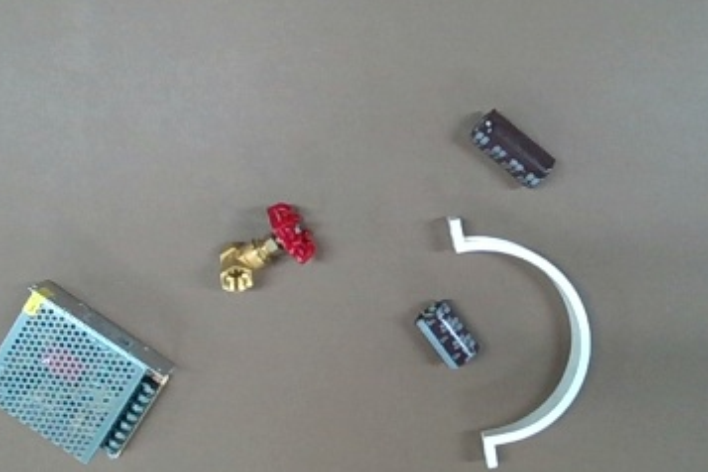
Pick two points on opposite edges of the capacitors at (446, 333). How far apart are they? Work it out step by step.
True span ≈ 5.2 cm
Edges: (428, 307), (467, 362)
Span in pixels = √((467 - 428)² + (362 - 307)²) = 67 px
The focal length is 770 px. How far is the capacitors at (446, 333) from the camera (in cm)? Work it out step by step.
Depth = focal length × true span / span in pixels = 770 × 5.2 / 67 = 59.8 cm
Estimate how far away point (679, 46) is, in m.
0.579
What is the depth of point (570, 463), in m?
0.618
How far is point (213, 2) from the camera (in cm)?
60.7
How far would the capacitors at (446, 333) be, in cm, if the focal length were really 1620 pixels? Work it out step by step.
Depth = focal length × true span / span in pixels = 1620 × 5.2 / 67 = 125.7 cm
